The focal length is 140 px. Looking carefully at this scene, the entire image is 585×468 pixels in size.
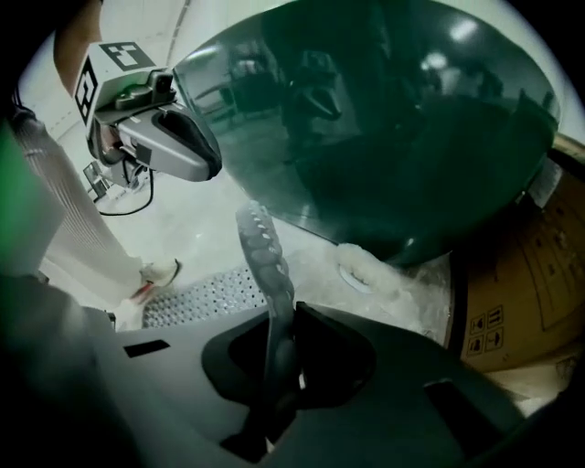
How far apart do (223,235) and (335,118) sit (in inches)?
19.99

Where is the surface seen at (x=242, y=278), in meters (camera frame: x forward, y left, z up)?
(0.371, 0.141, -0.124)

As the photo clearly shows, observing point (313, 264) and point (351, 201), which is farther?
point (313, 264)

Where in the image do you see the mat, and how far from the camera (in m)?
(206, 297), 0.335 m

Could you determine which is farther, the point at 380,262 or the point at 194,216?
the point at 194,216

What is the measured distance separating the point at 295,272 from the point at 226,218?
403mm

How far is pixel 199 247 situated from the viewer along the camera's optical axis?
1.519 ft

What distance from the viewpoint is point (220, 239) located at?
48.8 cm

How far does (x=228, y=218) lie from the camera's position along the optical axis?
0.580 m

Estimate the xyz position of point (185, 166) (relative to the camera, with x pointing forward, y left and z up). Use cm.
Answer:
(9.7, 9.6, 6.1)

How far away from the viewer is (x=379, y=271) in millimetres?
277

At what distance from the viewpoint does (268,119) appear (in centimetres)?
22.5

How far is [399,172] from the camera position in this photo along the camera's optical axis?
0.173m

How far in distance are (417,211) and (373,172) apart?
11.1cm

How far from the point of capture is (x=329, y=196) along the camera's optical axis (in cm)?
30.2

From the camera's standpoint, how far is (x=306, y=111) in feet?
0.590

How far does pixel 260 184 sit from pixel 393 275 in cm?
45.9

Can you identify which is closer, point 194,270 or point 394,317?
point 394,317
